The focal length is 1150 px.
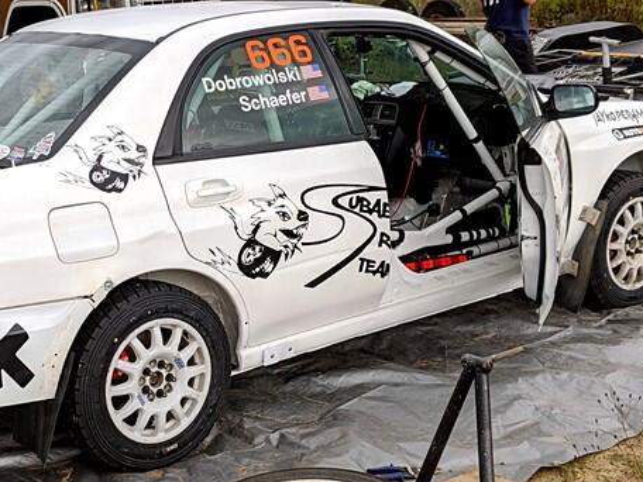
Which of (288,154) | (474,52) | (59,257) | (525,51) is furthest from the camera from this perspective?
(525,51)

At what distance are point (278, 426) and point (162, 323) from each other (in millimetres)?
879

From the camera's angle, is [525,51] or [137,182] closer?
[137,182]

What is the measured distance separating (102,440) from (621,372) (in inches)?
97.2

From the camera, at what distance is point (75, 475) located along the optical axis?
4303mm

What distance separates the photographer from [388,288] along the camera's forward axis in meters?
5.04

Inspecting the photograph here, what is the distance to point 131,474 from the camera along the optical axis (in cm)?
427

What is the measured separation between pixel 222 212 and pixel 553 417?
167cm

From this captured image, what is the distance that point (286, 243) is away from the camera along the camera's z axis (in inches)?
179

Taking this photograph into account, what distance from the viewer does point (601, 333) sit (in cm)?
578

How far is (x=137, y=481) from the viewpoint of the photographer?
4.22 meters

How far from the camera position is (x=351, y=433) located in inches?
186

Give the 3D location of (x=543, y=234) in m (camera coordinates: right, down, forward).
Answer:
(1.00, -0.03, 5.35)

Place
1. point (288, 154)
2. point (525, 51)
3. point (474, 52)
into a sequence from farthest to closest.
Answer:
1. point (525, 51)
2. point (474, 52)
3. point (288, 154)

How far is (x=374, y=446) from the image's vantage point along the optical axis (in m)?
4.63

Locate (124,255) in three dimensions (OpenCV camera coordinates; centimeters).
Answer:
(-70, 5, 405)

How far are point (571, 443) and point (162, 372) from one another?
1662mm

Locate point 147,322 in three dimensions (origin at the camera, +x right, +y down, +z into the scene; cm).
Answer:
(-63, 29, 412)

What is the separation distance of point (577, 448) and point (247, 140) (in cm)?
177

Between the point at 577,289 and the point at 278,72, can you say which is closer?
the point at 278,72

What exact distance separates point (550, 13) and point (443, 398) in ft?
35.3

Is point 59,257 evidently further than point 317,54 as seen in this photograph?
No

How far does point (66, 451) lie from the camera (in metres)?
4.43
